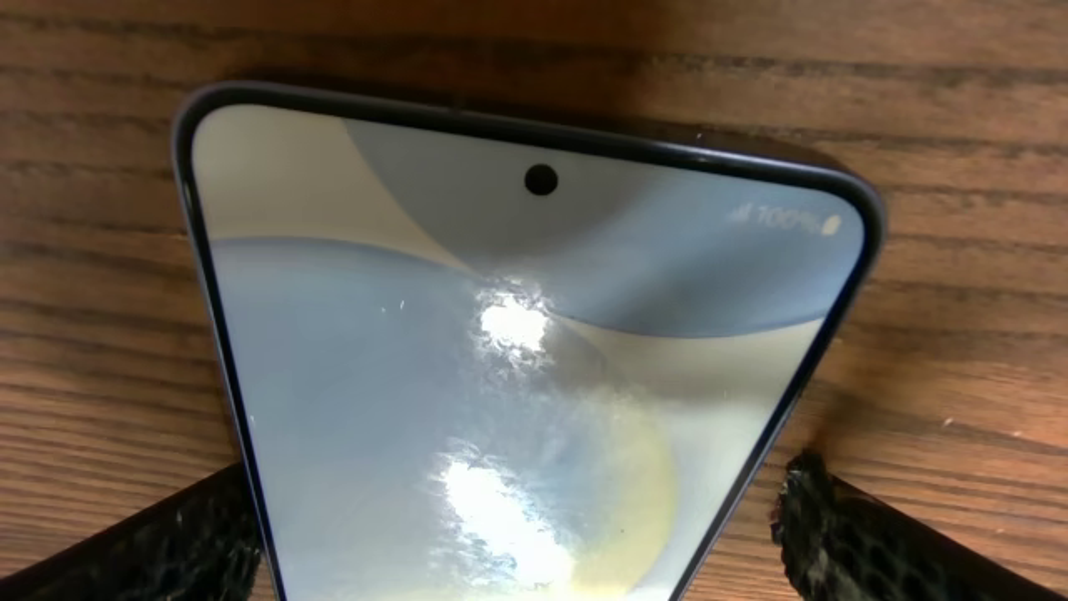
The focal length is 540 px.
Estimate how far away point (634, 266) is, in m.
0.068
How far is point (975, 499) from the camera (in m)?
0.097
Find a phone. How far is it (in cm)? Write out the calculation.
Position in the image: (528, 303)
Endpoints: (215, 333), (789, 411)
Span in pixels = sqrt((789 - 215)^2 + (411 - 333)^2) = 579 px
Real span ≈ 8.4 cm
Depth = focal length * real span / span in pixels = 540 * 8.4 / 579 = 7.8 cm
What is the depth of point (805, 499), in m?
0.092
